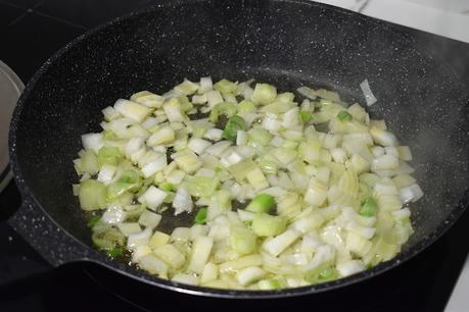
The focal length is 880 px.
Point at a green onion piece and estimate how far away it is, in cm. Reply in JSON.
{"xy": [107, 238], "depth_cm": 56.6}
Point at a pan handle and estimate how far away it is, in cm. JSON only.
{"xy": [46, 238], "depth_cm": 48.4}
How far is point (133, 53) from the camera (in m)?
0.665
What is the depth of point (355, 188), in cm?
59.3
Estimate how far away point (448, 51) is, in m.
0.683
